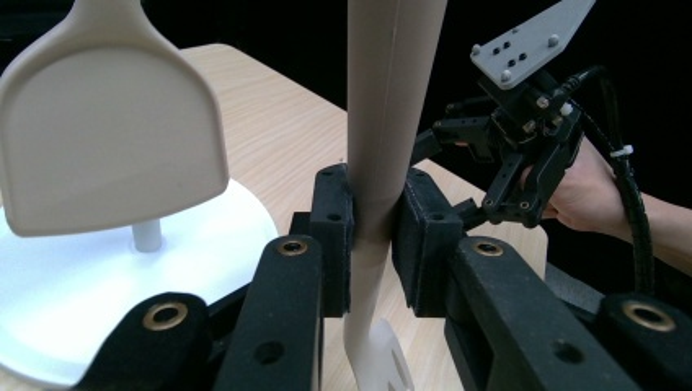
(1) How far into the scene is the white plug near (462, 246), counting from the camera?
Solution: I can't find the white plug in this picture.
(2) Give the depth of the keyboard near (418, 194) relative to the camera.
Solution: I can't see the keyboard here.
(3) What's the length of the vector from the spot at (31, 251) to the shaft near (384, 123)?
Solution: It comes to 11.2 inches.
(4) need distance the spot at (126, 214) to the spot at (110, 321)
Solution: They're about 3.6 inches apart.
